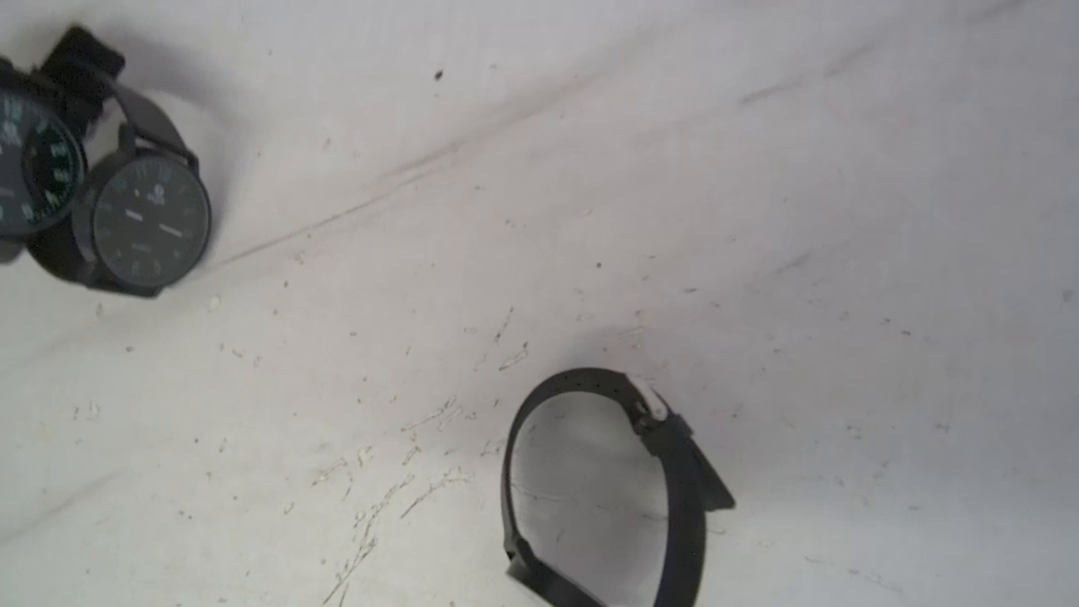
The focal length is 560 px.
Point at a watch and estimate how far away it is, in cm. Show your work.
Position in the image: (130, 244)
Opposite edges: (103, 289), (164, 113)
Size in the image = √((164 - 103)² + (289 - 113)²) = 186 px
Real size ≈ 5.5 cm
Distance = focal length × real size / size in the image = 560 × 5.5 / 186 = 16.6 cm
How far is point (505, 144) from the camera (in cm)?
18.8
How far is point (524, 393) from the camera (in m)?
0.180
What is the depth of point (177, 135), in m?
0.178
